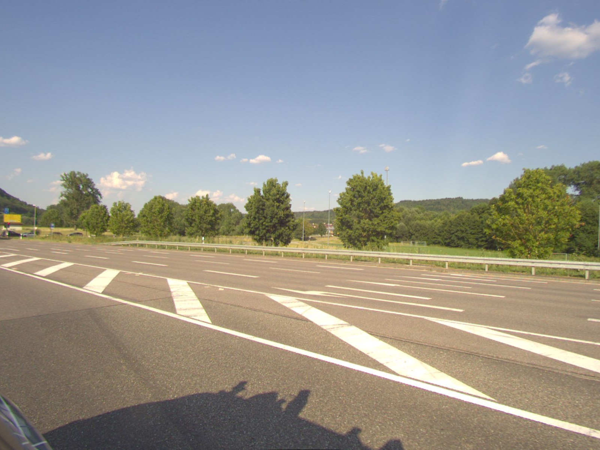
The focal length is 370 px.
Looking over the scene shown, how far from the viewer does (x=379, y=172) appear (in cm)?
3782

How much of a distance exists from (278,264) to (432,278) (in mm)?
6643

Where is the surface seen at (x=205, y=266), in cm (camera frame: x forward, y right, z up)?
(1389, -349, -149)

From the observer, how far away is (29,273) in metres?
10.3

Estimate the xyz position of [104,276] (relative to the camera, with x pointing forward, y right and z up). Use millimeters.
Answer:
(9835, -5089, -1297)

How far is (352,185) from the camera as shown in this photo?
4061cm

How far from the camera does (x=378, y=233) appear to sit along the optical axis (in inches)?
1481

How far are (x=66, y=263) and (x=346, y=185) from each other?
96.9ft

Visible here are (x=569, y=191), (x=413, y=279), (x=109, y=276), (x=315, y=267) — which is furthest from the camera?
(x=569, y=191)

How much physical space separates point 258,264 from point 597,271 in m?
14.5

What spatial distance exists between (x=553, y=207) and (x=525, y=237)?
2756 mm

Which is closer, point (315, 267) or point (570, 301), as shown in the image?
point (570, 301)

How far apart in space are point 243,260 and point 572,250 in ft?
54.4

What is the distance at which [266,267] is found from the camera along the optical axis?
1427cm

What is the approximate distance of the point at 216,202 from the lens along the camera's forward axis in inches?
2357

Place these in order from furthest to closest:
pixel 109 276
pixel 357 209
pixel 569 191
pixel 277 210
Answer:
1. pixel 277 210
2. pixel 357 209
3. pixel 569 191
4. pixel 109 276

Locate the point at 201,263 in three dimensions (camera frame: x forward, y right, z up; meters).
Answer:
(15.05, -3.92, -1.49)

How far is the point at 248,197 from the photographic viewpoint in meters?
47.3

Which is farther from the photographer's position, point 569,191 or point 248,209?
point 248,209

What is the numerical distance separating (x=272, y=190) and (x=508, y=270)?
32.2 metres

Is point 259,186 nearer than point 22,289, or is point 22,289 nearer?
point 22,289

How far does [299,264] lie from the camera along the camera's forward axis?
17116 millimetres

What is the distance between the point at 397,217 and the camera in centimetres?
3646
